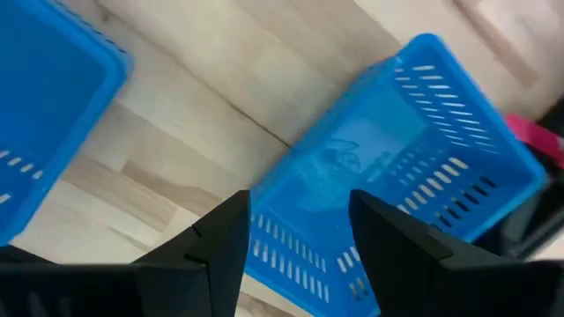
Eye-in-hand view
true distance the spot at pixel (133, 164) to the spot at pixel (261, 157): 4 inches.
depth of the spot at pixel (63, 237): 9 inches.
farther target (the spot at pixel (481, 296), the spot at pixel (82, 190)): The spot at pixel (82, 190).
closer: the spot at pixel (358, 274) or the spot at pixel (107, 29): The spot at pixel (107, 29).
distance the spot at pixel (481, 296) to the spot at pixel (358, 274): 7 inches.
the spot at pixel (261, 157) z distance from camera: 8 inches.
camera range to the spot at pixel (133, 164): 8 inches.
